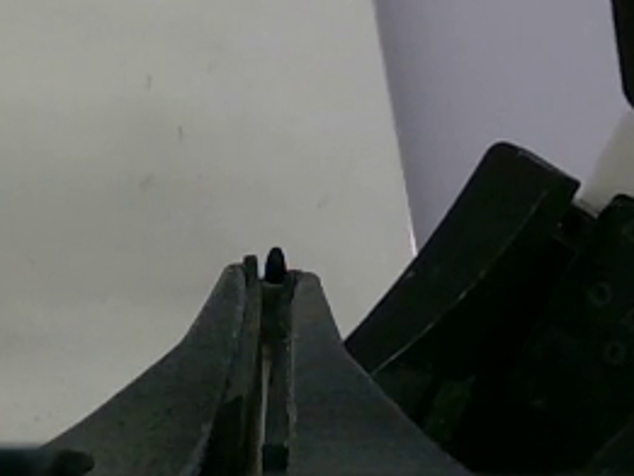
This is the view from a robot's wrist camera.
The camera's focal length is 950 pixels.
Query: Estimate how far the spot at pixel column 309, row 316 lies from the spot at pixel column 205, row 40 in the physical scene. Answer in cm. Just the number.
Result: 52
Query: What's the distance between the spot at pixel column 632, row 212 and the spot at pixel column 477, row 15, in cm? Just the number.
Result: 67
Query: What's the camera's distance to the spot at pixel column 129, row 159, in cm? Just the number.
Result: 54
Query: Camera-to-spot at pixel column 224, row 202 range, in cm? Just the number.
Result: 60
